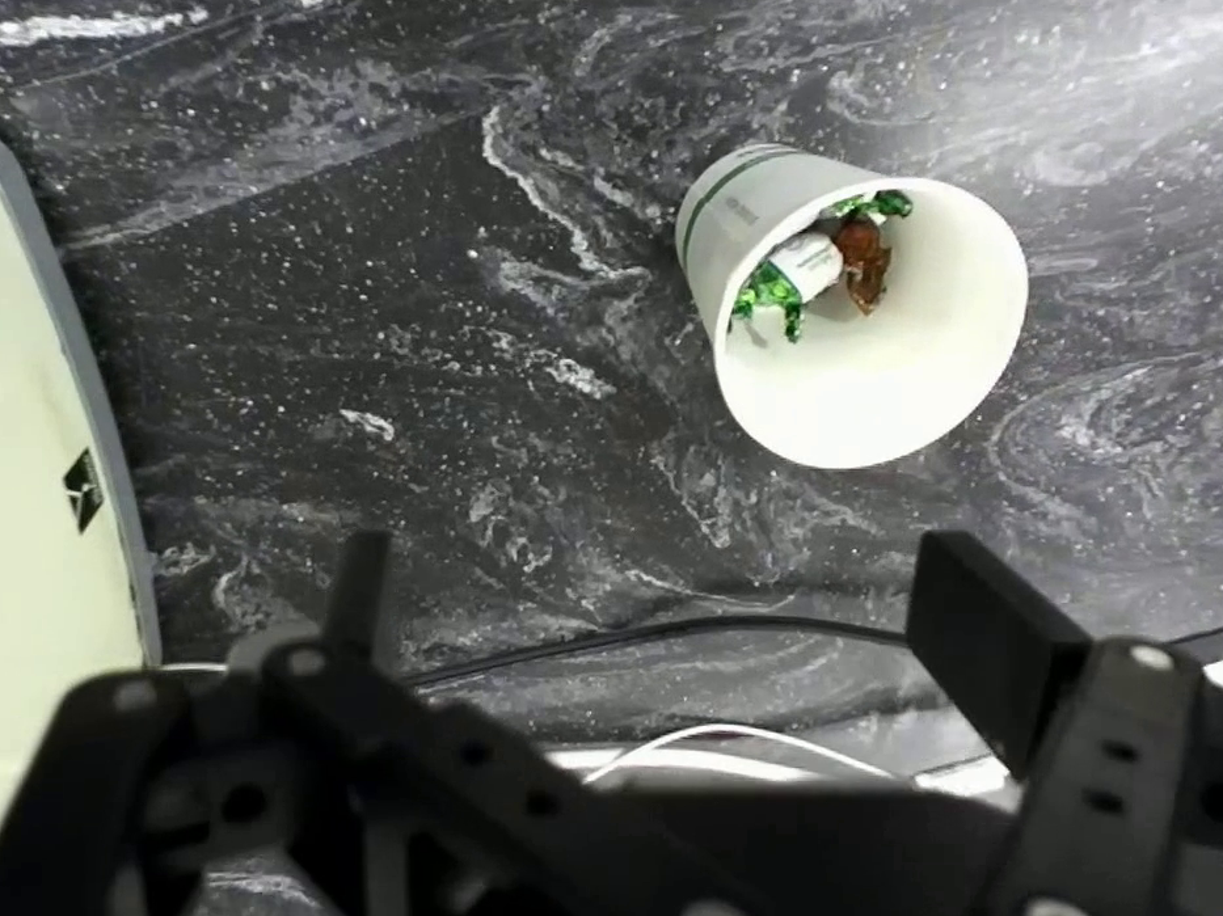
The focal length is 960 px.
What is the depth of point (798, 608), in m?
0.46
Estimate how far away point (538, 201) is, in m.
0.35
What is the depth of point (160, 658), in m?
0.43
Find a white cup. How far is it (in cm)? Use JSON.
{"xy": [843, 399], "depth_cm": 28.8}
